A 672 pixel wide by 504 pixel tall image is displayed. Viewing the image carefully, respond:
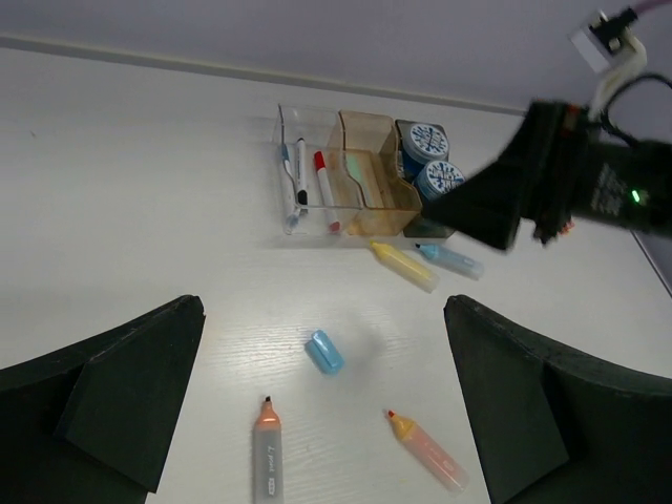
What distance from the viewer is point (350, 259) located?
507 millimetres

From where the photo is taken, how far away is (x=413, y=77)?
2.389 ft

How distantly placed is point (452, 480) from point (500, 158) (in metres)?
0.321

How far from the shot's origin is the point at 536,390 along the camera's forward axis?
0.273 ft

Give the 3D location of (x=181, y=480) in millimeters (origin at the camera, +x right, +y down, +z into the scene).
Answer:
(-131, 185, 338)

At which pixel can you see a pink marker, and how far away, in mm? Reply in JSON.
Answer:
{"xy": [428, 449], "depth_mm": 413}

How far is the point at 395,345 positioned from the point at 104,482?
399 mm

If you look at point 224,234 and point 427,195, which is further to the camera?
point 427,195

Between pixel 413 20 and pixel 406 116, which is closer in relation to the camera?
pixel 413 20

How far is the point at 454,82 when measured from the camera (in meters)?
0.760

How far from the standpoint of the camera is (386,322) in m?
0.480

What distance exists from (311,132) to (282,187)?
0.371ft

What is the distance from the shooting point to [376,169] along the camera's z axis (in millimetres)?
593

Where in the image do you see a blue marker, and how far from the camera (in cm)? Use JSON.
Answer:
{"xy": [450, 258], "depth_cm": 55.1}

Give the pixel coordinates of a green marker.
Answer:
(360, 173)

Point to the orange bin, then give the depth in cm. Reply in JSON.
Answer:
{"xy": [383, 215], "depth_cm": 49.2}

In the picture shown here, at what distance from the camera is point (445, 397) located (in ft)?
1.501

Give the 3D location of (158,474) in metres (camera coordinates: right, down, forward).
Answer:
(-0.051, 0.062, 0.116)

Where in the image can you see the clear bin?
[287, 168]

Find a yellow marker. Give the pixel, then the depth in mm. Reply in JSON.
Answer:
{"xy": [403, 265], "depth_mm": 517}

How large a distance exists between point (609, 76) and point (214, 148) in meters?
0.424

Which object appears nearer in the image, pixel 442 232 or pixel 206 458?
pixel 206 458

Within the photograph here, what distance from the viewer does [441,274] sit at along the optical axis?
0.546m
